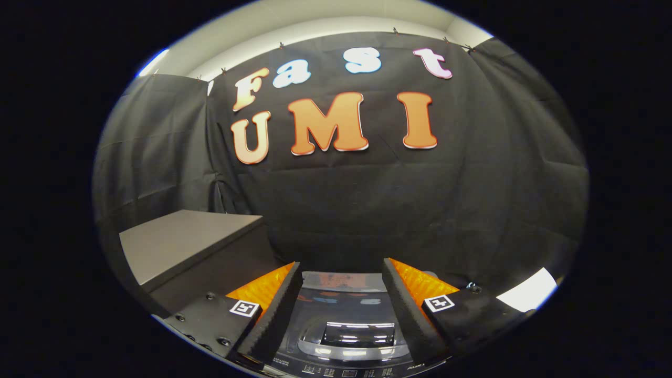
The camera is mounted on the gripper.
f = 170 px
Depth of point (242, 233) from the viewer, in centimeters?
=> ~30.1 centimeters
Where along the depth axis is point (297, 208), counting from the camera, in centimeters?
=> ~95.3 centimeters
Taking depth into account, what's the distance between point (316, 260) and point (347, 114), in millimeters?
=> ~983 millimeters
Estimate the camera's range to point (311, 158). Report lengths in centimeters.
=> ~85.3 centimeters
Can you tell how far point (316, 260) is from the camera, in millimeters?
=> ~1022 millimeters
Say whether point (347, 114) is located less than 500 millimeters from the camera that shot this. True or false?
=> false
